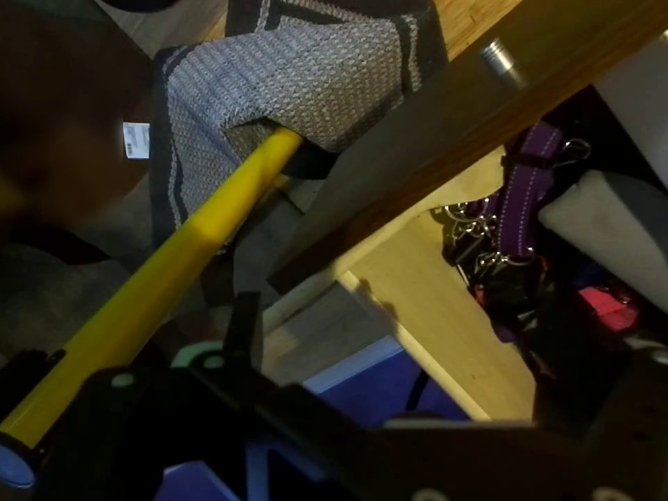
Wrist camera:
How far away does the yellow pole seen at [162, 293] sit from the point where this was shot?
The yellow pole seen at [162, 293] sits about 59 centimeters away.

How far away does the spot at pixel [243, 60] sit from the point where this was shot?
The spot at pixel [243, 60] sits about 108 centimeters away.

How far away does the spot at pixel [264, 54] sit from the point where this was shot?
The spot at pixel [264, 54] sits about 107 centimeters away.

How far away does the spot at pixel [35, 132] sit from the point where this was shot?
The spot at pixel [35, 132] sits about 146 centimeters away.

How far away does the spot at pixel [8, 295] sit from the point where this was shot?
The spot at pixel [8, 295] sits about 186 centimeters away.

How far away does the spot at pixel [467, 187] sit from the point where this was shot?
The spot at pixel [467, 187] sits about 39 centimeters away.

